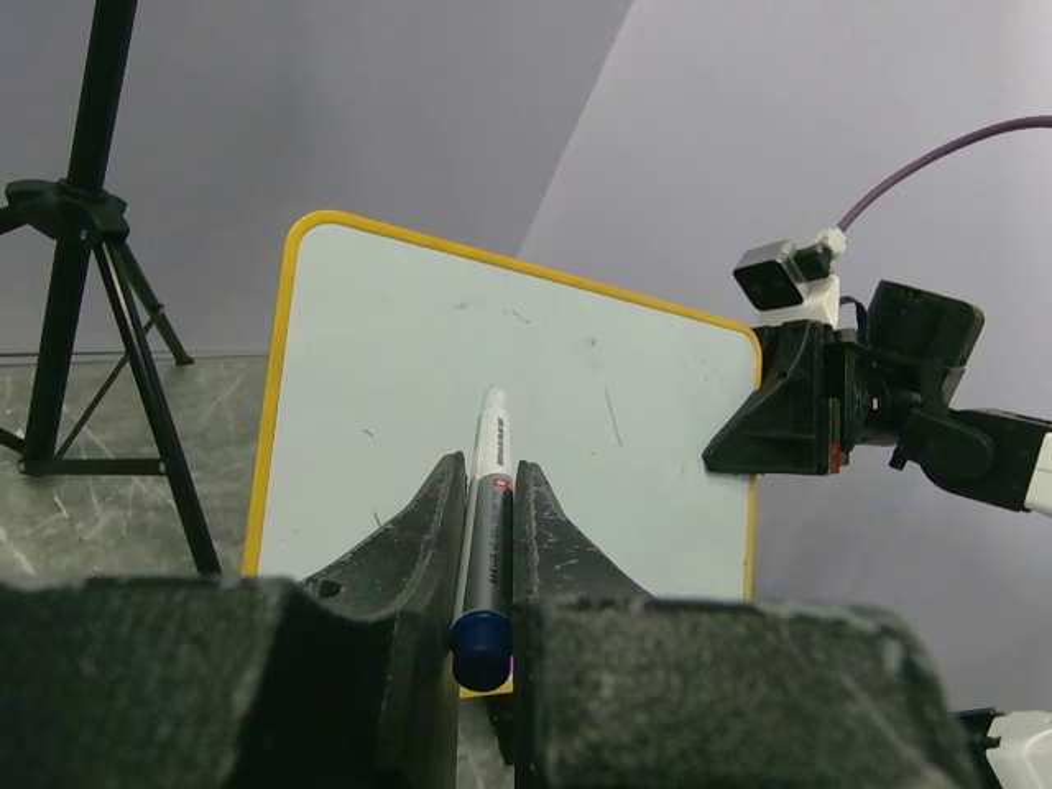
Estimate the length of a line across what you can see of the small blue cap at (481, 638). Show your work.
Real size ≈ 1.1 cm
Opposite edges: (481, 610), (481, 691)
Size in pixels = 691 − 610 = 81 px
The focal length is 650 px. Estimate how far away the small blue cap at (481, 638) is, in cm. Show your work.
Distance = focal length × real size ÷ size in pixels = 650 × 1.1 ÷ 81 = 8.8 cm
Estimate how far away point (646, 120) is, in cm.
84.9
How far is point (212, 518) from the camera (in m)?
0.517
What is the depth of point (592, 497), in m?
0.355
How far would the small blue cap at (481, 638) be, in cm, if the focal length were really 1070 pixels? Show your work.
Distance = focal length × real size ÷ size in pixels = 1070 × 1.1 ÷ 81 = 14.5 cm
